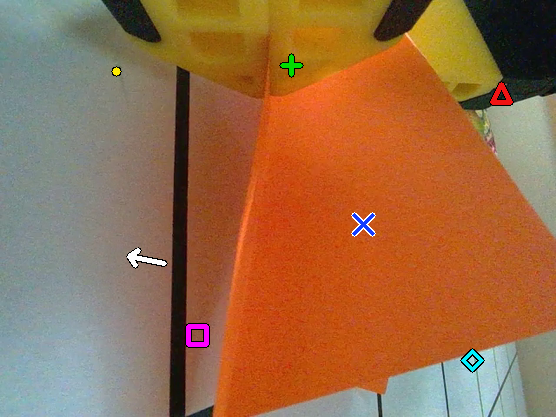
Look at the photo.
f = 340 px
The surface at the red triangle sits 5.7 inches from the camera.
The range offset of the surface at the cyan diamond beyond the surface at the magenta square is 8.1 inches.
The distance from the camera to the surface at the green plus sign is 2.8 inches.
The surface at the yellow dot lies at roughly 2.8 inches from the camera.
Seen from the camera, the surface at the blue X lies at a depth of 3.6 inches.
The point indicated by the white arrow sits 2.7 inches from the camera.
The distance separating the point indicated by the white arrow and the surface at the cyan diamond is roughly 12.3 inches.
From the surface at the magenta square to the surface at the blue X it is 1.9 inches.
